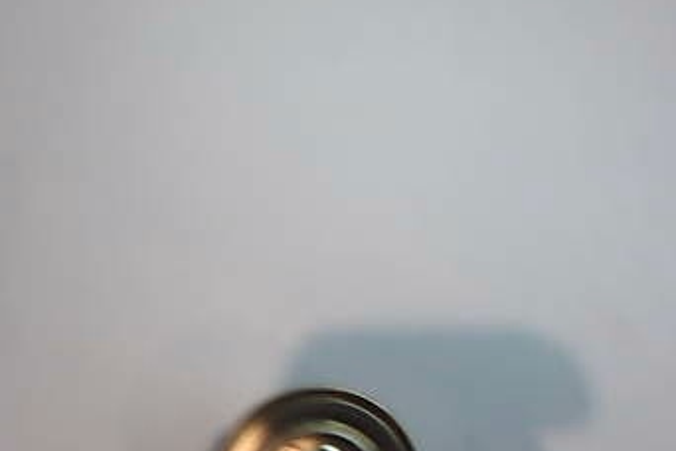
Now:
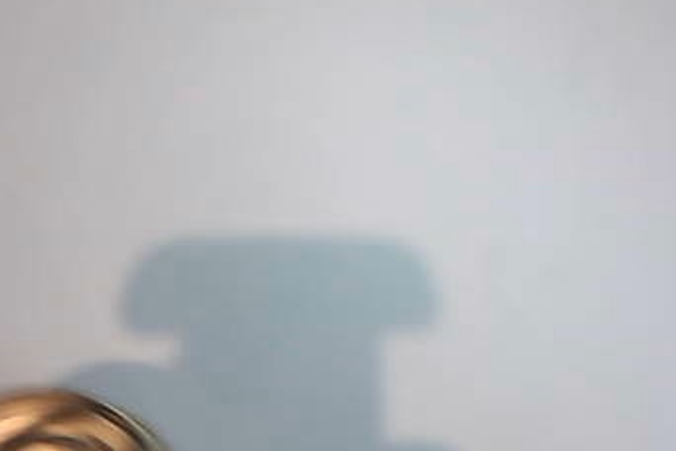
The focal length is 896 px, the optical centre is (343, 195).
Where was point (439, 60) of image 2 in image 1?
out of view
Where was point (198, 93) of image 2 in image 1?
out of view
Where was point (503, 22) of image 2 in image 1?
out of view
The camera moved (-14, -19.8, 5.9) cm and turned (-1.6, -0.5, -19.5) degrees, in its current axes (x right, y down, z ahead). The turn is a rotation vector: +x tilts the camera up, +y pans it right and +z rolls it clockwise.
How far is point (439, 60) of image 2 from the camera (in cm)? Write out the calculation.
In image 1: out of view, so can't triangulate
Depth: about 27.8 cm
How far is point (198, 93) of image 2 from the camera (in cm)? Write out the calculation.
In image 1: out of view, so can't triangulate
Depth: about 26.8 cm
